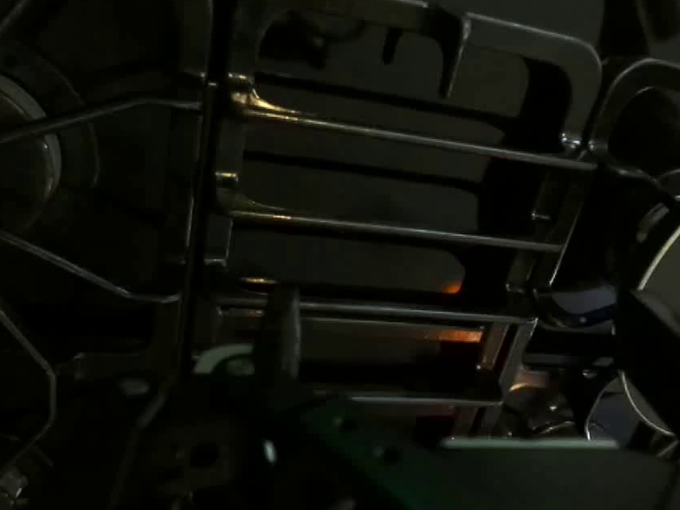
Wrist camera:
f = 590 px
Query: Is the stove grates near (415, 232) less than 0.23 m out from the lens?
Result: Nope.
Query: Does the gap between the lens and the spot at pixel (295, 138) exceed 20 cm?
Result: Yep.
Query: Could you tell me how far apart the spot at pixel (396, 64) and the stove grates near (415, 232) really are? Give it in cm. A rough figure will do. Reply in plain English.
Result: The distance from the spot at pixel (396, 64) to the stove grates near (415, 232) is 9 cm.
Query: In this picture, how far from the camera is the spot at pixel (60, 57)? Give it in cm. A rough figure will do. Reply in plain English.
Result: Measured from the camera, the spot at pixel (60, 57) is 29 cm away.
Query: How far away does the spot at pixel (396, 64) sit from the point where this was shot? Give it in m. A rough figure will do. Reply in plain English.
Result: The spot at pixel (396, 64) is at a depth of 0.32 m.
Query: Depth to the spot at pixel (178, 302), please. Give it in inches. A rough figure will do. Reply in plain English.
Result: The distance from the camera to the spot at pixel (178, 302) is 13 in.
